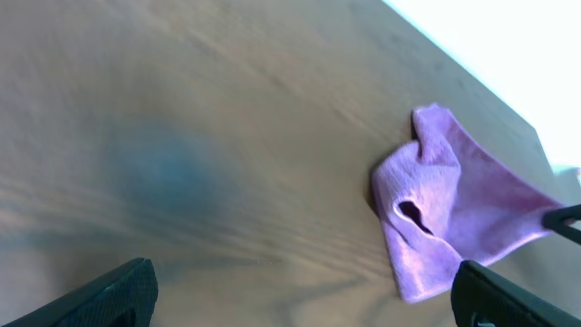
<question>Quick one: depth of point (276, 318) in cm?</question>
<answer>24 cm.</answer>
<question>Quick one: depth of point (182, 321) in cm?</question>
<answer>20 cm.</answer>
<question>Quick one: depth of point (397, 42) in cm?</question>
<answer>55 cm.</answer>
